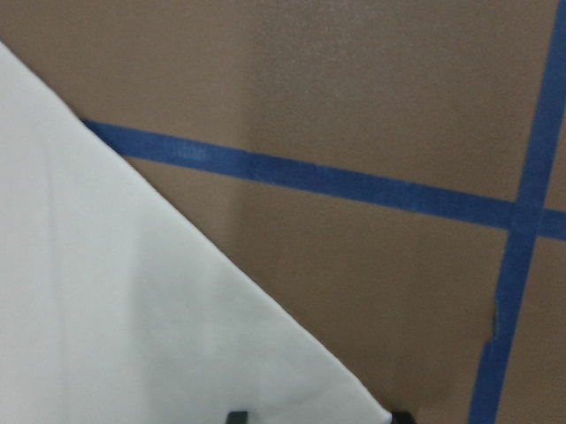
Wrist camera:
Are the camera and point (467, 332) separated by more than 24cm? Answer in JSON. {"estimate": false}
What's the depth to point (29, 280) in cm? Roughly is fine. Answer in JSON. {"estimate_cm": 15}
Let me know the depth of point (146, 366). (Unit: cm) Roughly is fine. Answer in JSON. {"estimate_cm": 15}
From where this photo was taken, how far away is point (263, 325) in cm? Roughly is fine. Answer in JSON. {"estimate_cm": 15}
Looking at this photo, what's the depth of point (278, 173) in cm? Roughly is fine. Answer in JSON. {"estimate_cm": 15}
